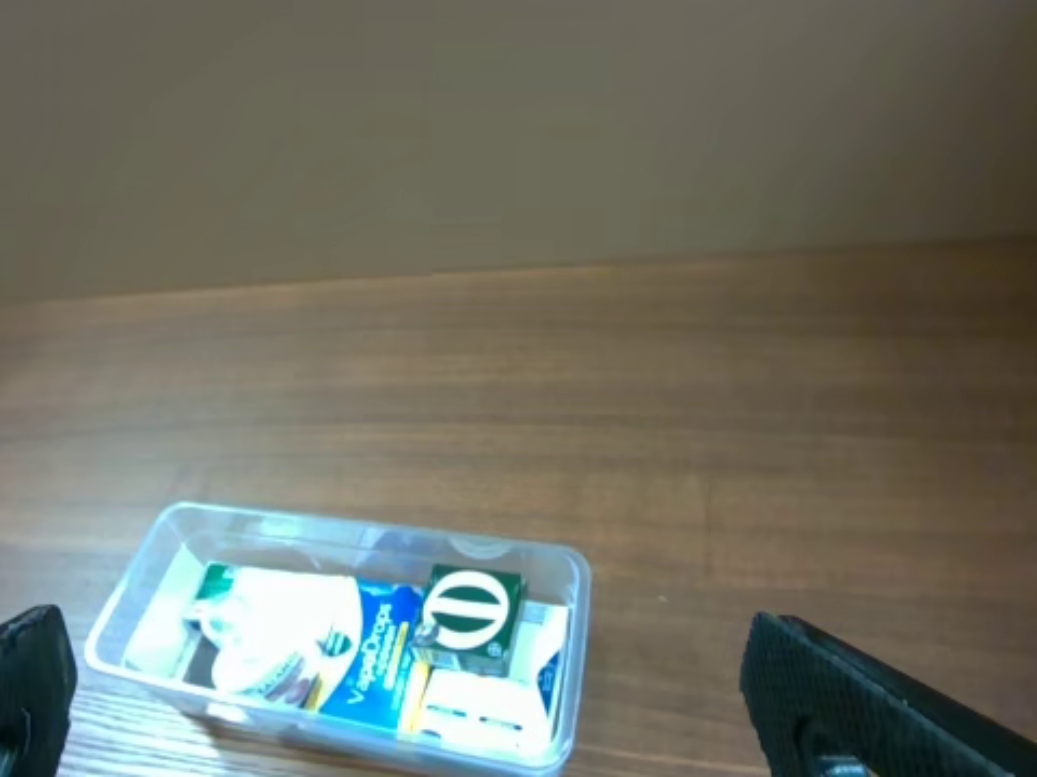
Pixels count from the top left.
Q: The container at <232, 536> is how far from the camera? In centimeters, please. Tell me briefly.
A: The depth of the container at <232, 536> is 53.6 centimeters.
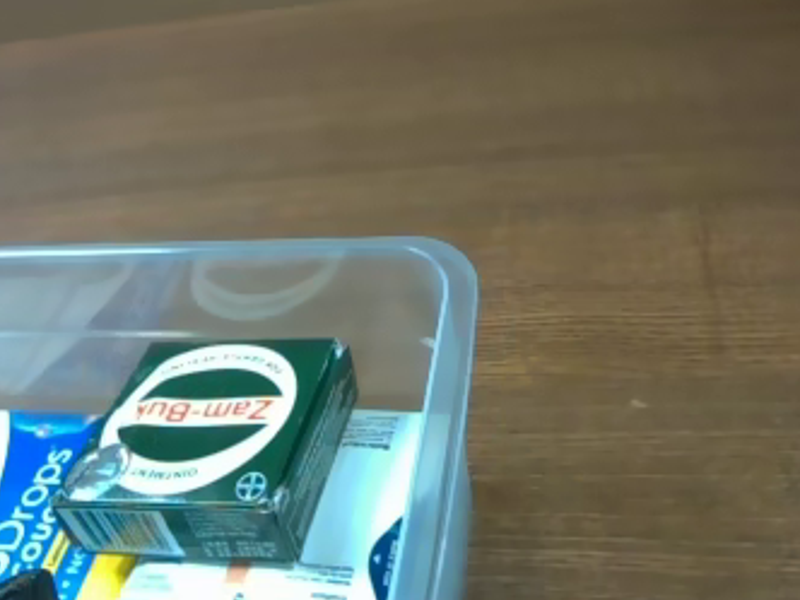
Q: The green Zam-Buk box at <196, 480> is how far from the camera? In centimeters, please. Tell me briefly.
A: The depth of the green Zam-Buk box at <196, 480> is 19.7 centimeters.
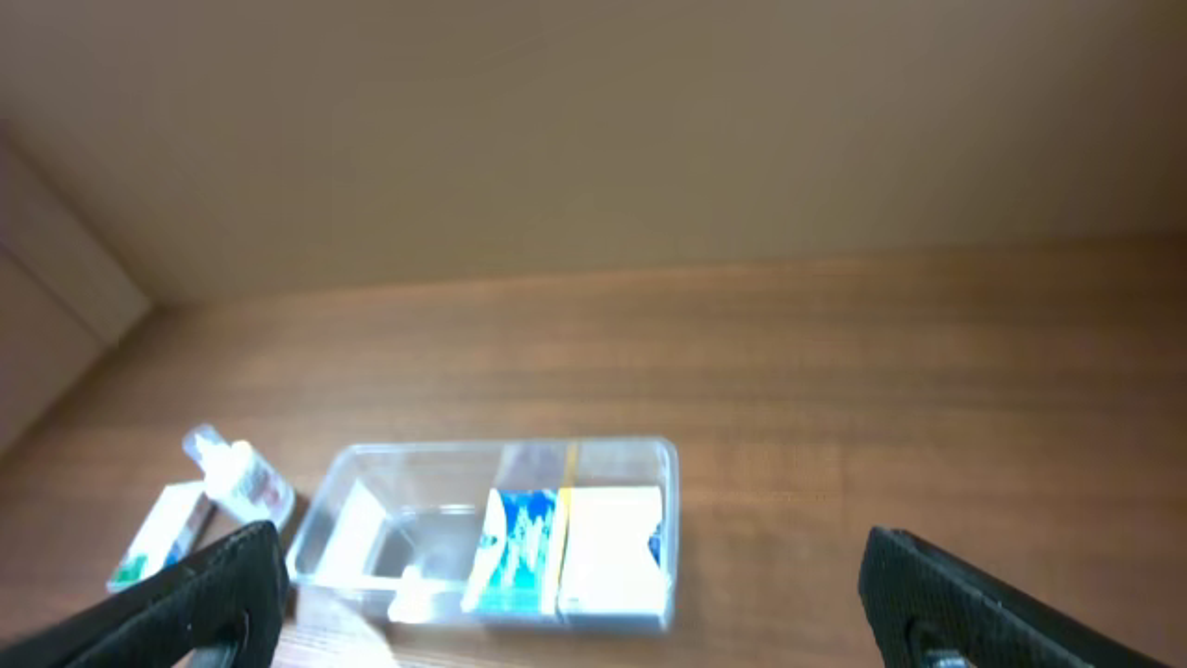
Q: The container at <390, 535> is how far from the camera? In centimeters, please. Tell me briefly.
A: The depth of the container at <390, 535> is 60.0 centimeters.
